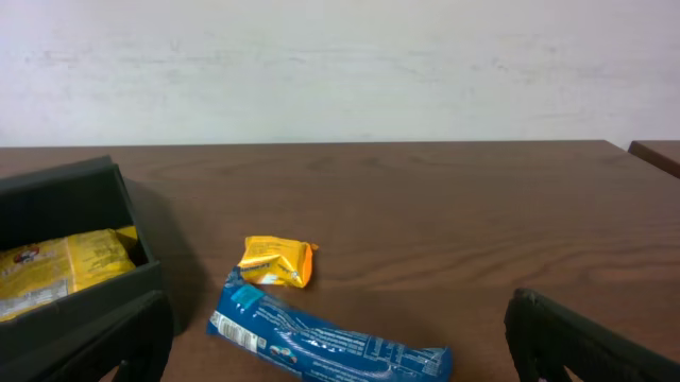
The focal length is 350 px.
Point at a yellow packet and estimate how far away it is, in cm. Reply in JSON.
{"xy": [274, 264], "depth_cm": 31.1}
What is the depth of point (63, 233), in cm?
34.8
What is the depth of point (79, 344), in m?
0.064
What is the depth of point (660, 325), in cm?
29.0
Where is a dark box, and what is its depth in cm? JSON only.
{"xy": [65, 201], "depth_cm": 33.7}
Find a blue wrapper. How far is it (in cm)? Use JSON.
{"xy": [324, 353], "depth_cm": 22.5}
